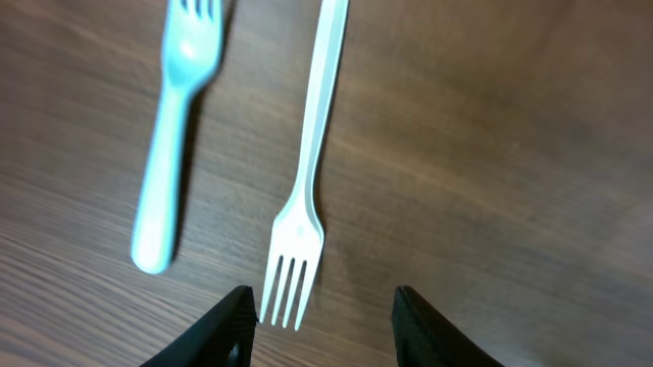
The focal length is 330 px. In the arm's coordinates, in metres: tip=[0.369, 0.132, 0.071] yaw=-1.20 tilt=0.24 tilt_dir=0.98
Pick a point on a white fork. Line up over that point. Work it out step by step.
White fork: pixel (298, 232)
Spot straight below the gripper: (345, 215)
Error right in the picture ≈ -0.024 m
Error up in the picture ≈ -0.010 m
Picture right, in the arm's axes = (cos(yaw), sin(yaw)) = (cos(-1.20), sin(-1.20)) = (0.362, -0.932)
Picture up, in the arm's axes = (-sin(yaw), cos(yaw)) = (0.932, 0.362)
Move = error right × picture right + error up × picture up = -0.024 × (0.362, -0.932) + (-0.010) × (0.932, 0.362) = (-0.018, 0.019) m
Goal = tip + move = (0.369, 0.132) + (-0.018, 0.019) = (0.351, 0.151) m
Distance to move = √((-0.018)² + 0.019²) = 0.026 m
Lined up already (within 0.02 m)? 0.026 ≥ 0.02, so no
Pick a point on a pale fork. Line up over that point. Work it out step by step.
Pale fork: pixel (191, 47)
Spot straight below the gripper: (345, 215)
Error right in the picture ≈ -0.070 m
Error up in the picture ≈ 0.079 m
Picture right, in the arm's axes = (cos(yaw), sin(yaw)) = (cos(-1.20), sin(-1.20)) = (0.362, -0.932)
Picture up, in the arm's axes = (-sin(yaw), cos(yaw)) = (0.932, 0.362)
Move = error right × picture right + error up × picture up = -0.070 × (0.362, -0.932) + 0.079 × (0.932, 0.362) = (0.048, 0.094) m
Goal = tip + move = (0.369, 0.132) + (0.048, 0.094) = (0.417, 0.226) m
Distance to move = √(0.048² + 0.094²) = 0.106 m
Lined up already (within 0.02 m)? 0.106 ≥ 0.02, so no
